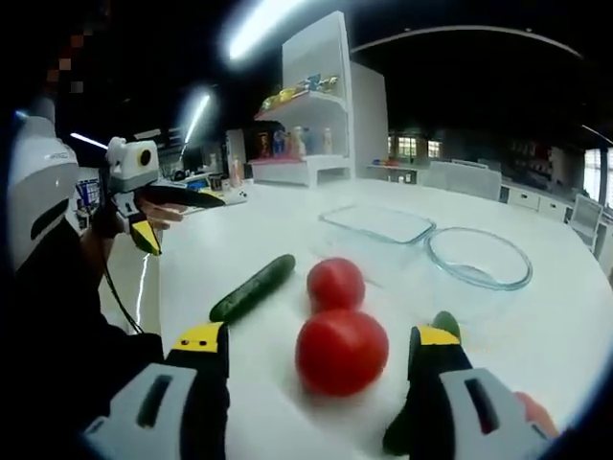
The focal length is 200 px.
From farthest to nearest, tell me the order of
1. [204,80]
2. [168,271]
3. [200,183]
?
[204,80], [200,183], [168,271]

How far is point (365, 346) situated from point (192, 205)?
31.5 centimetres

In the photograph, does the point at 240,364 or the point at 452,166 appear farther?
the point at 452,166

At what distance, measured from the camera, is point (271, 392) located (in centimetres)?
13.0

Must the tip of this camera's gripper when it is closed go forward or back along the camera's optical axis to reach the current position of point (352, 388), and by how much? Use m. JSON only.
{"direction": "back", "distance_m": 0.021}

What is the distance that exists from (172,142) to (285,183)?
20.520ft

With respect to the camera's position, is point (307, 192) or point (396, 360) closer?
point (396, 360)

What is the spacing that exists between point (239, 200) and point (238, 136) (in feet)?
20.315

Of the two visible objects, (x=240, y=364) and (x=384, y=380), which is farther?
(x=240, y=364)

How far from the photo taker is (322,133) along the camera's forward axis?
1264 mm

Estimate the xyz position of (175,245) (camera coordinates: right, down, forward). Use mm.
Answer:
(-373, 40, 438)

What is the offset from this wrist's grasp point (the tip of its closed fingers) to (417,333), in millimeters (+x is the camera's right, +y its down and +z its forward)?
(42, -1, -40)

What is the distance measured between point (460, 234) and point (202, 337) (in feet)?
1.173

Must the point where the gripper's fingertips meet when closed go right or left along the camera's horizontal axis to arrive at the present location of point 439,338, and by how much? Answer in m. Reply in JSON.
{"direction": "right", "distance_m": 0.050}

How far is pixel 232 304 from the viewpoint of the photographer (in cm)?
20.8

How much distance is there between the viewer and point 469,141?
2.566 meters

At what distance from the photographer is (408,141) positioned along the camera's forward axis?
340.2cm

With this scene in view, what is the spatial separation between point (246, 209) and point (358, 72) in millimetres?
3329

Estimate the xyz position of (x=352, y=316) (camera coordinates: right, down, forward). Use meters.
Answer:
(0.027, 0.063, 0.137)

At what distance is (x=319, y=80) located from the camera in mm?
969

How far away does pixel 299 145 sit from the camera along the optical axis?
1072 mm

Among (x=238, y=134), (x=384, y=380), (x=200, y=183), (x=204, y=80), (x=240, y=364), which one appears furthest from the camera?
(x=238, y=134)

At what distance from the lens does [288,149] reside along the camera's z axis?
1.210m

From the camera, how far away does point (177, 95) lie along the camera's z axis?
2.891 meters

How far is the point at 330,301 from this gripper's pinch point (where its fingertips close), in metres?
0.075

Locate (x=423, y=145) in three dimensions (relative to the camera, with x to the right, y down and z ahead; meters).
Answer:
(2.050, -1.640, 3.219)

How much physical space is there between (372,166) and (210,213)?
256.4 centimetres
